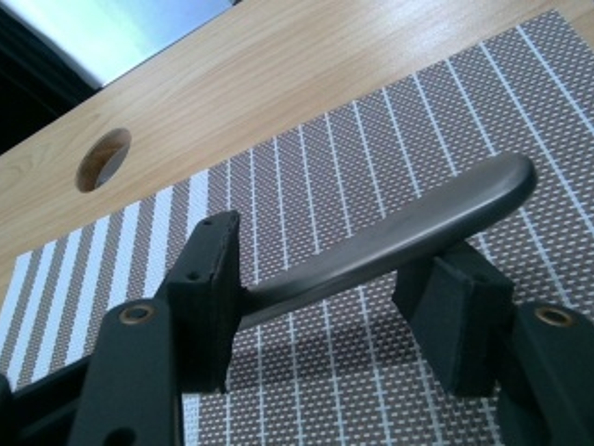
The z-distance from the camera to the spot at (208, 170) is 7.7 inches.
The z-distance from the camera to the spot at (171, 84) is 10.1 inches.
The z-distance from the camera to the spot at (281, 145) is 7.0 inches.
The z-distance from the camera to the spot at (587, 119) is 4.7 inches.
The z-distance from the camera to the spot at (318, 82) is 7.4 inches.
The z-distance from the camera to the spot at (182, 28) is 62.5 inches.
